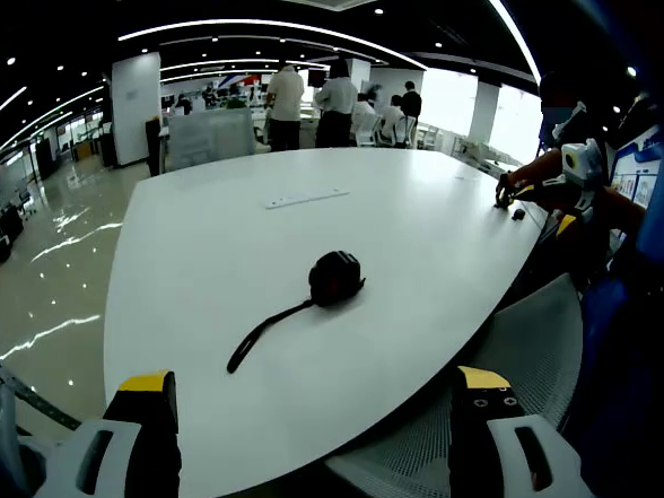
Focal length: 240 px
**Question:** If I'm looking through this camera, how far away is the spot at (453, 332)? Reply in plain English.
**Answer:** Seen from the camera, the spot at (453, 332) lies at a depth of 0.37 meters.

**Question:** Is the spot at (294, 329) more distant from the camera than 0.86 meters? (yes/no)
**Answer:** No

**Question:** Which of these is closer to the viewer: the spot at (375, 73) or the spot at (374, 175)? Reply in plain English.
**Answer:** Comparing how far the spot at (375, 73) and the spot at (374, 175) are from the camera, the nearer is the spot at (374, 175).

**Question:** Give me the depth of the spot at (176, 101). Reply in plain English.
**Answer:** The distance from the camera to the spot at (176, 101) is 3.99 meters.

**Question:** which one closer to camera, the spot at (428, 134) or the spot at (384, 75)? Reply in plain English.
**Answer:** Between the spot at (428, 134) and the spot at (384, 75), the one more in the foreground is the spot at (428, 134).

